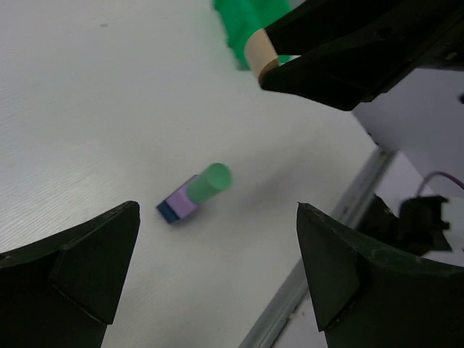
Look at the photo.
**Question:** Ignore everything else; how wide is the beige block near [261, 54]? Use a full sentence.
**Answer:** The span of the beige block near [261, 54] from edge to edge is 0.9 in.

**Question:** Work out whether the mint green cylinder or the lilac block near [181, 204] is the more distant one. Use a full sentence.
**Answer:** When the mint green cylinder and the lilac block near [181, 204] are compared by camera distance, the farther is the lilac block.

